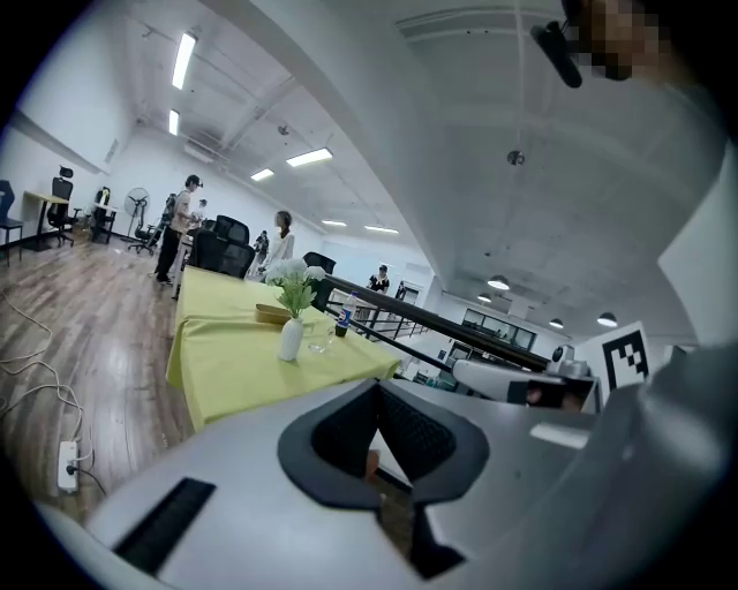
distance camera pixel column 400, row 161 The estimated depth of pixel column 400, row 161 from the camera is 4.9 feet.
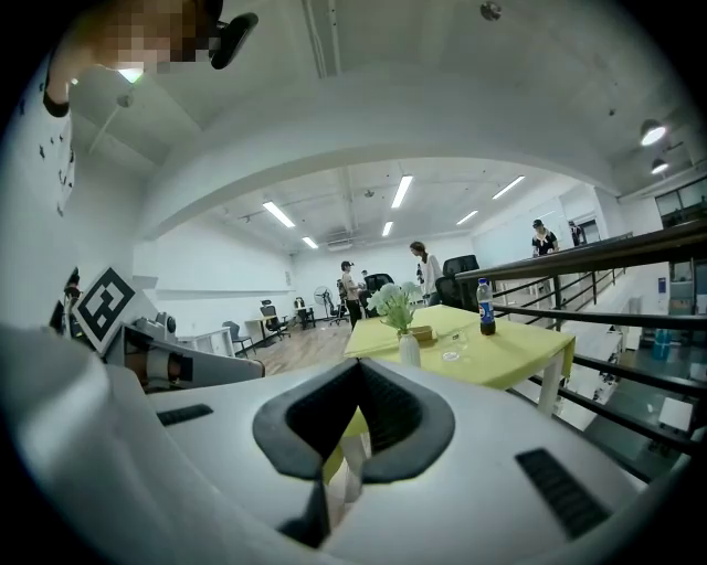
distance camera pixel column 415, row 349 The estimated depth of pixel column 415, row 349 from the camera is 1.5 feet.
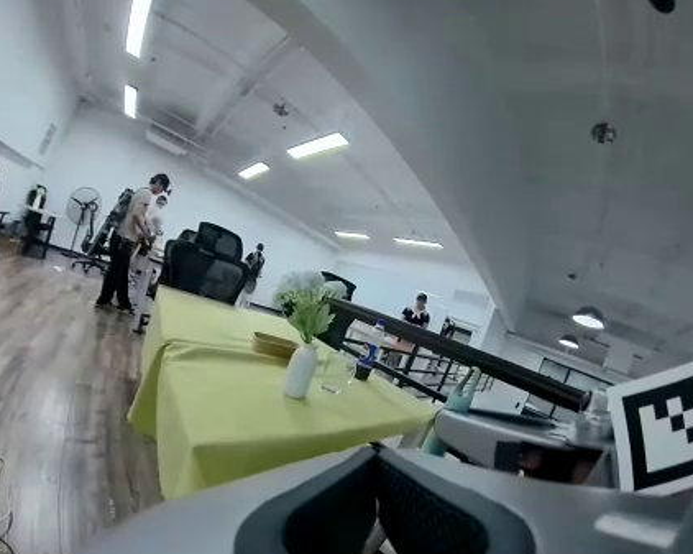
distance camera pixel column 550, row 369 The estimated depth of pixel column 550, row 369 from the camera is 15.5 feet.
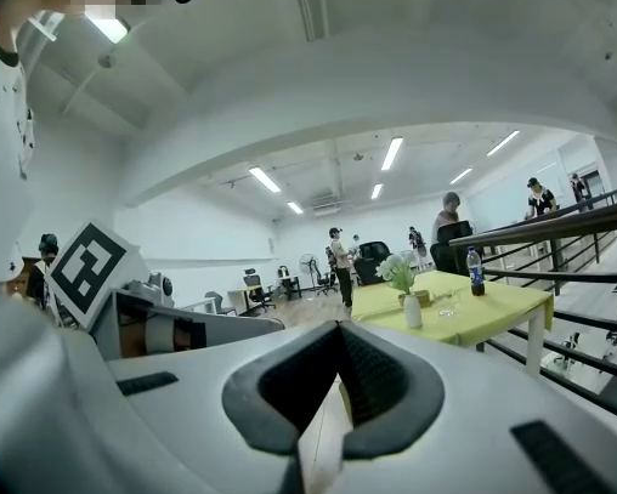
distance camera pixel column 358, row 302 The estimated depth of pixel column 358, row 302 from the camera is 3.7 feet.
